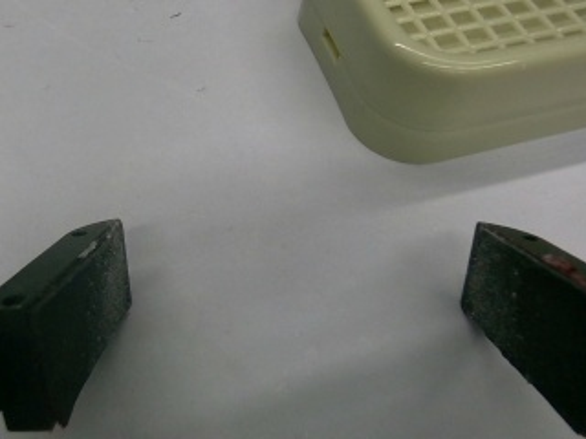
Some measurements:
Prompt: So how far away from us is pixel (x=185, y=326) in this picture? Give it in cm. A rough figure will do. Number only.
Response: 9

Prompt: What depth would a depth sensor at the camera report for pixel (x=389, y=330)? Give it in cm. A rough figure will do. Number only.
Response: 10

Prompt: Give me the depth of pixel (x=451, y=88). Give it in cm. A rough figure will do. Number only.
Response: 10

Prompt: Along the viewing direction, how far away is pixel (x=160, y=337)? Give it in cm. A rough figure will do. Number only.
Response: 9

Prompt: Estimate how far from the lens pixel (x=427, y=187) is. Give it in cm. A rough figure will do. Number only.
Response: 12

